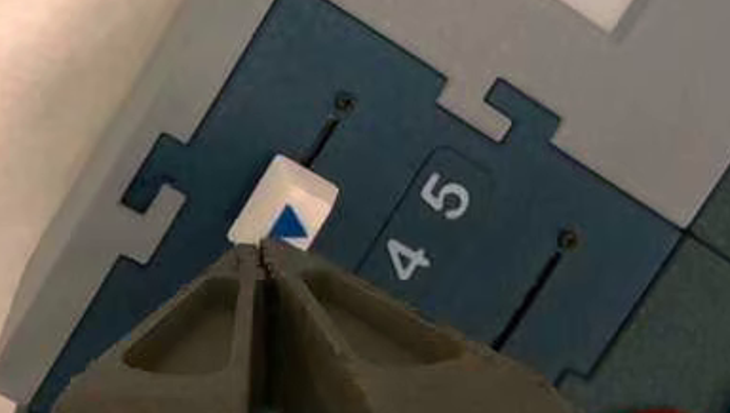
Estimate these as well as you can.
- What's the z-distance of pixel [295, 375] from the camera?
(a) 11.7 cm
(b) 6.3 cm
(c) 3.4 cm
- a
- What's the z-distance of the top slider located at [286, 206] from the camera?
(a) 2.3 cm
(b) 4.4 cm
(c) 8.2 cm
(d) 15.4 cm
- d
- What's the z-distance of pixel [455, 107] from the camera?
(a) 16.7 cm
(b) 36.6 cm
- a
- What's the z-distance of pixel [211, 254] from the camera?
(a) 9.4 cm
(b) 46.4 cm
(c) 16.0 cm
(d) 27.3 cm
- c
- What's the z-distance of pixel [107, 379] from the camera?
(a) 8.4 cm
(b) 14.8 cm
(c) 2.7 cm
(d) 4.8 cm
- a
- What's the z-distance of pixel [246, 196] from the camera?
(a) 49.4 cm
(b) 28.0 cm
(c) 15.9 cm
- c
